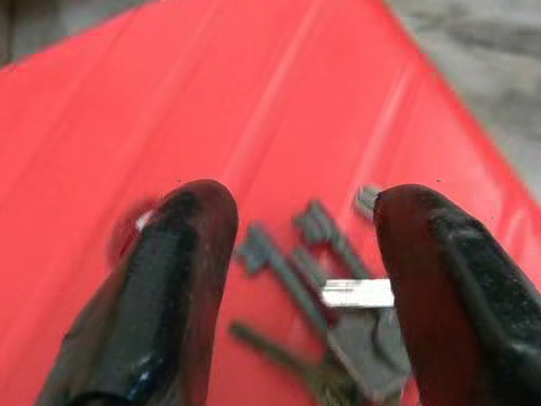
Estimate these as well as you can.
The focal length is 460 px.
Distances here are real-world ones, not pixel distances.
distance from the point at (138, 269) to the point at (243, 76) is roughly 15.6 cm
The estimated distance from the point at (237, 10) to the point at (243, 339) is 15.6 cm.
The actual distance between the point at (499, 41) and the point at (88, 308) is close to 82.7 cm.
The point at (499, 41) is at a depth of 73.4 cm.
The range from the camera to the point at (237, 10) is 22.5 cm.
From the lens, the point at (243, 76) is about 20.6 cm away.
